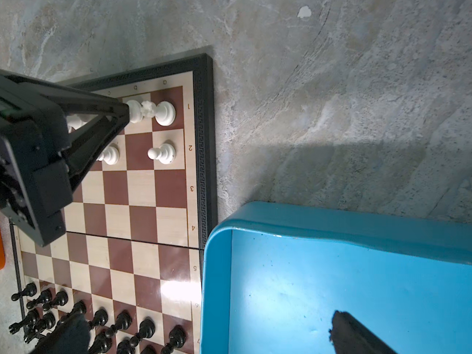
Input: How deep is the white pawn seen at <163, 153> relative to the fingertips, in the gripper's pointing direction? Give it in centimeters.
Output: 12.8
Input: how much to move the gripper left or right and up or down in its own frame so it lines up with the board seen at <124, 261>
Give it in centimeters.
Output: 8.1 to the left and 8.4 down
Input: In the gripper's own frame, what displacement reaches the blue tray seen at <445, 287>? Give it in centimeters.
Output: 14.6 to the right, 3.2 down and 4.5 forward
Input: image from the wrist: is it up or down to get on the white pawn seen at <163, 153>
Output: up
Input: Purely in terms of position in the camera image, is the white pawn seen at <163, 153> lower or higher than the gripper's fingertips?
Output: higher
